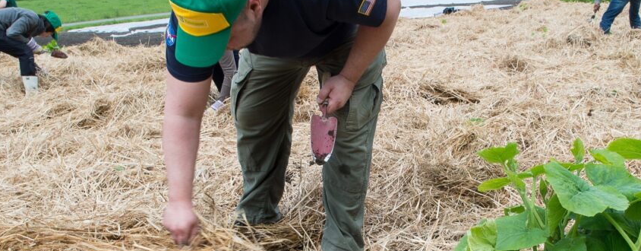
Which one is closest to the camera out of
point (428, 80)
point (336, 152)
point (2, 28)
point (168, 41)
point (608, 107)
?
point (168, 41)

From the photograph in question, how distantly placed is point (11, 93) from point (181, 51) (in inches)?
213

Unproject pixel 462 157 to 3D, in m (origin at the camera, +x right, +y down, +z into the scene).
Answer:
(0.82, 0.19, 3.51)

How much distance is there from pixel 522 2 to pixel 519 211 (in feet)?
41.1

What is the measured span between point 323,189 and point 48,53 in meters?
7.10

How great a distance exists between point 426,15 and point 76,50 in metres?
8.04

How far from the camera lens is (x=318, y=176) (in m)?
3.32

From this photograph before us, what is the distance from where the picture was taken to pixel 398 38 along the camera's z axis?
864cm

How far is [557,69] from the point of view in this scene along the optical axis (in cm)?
563

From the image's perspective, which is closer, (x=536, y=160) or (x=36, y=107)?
(x=536, y=160)

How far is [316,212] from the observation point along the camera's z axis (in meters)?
2.95

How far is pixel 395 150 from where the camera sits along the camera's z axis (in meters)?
3.82

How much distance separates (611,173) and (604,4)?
1274 cm

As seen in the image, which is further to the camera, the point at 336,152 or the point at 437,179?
the point at 437,179

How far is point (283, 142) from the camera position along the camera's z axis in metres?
2.69

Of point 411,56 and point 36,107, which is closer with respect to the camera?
point 36,107

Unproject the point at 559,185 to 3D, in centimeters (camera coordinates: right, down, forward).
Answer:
(49, 12, 124)

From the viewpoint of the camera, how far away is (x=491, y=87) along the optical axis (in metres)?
5.07

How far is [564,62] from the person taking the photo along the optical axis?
5913 millimetres

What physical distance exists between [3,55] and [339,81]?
8105mm

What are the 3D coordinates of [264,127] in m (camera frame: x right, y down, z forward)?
(-0.23, 0.01, 2.53)

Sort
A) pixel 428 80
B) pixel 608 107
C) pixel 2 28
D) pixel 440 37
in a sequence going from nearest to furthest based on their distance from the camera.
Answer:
pixel 608 107
pixel 428 80
pixel 2 28
pixel 440 37

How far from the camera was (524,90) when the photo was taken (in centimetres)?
486
